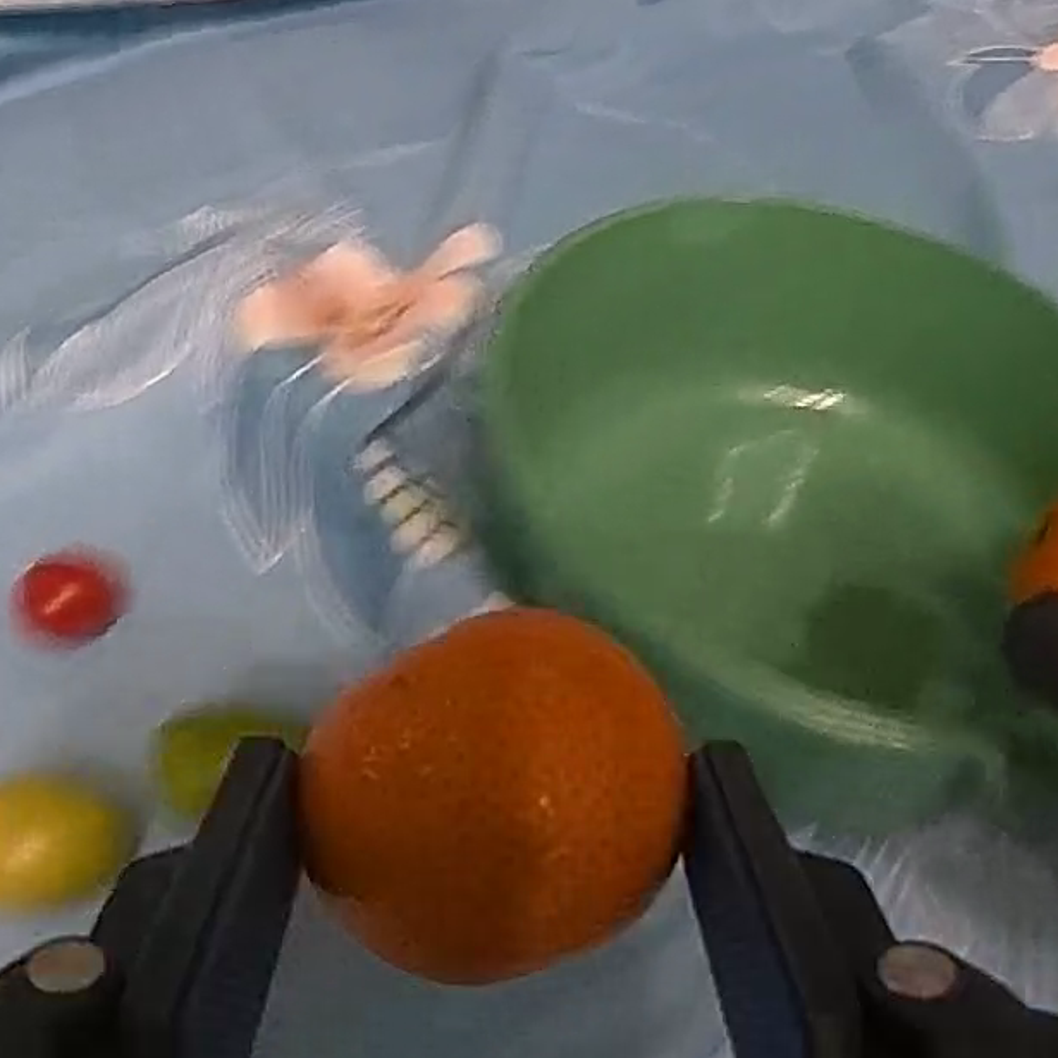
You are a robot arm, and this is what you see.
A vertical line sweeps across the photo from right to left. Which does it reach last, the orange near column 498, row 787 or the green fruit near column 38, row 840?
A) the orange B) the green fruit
B
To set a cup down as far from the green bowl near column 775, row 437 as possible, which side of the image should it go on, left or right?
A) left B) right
A
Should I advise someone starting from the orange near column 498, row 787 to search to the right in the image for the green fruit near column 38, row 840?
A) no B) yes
A
